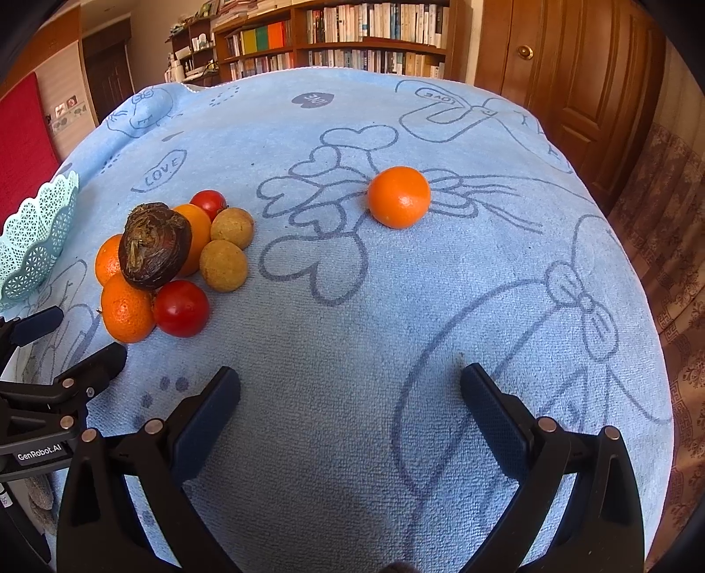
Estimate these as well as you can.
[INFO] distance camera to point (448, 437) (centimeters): 9.3
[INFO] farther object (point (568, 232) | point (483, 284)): point (568, 232)
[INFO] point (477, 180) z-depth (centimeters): 19.6
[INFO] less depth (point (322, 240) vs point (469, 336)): point (469, 336)
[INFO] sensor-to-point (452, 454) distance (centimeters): 8.8
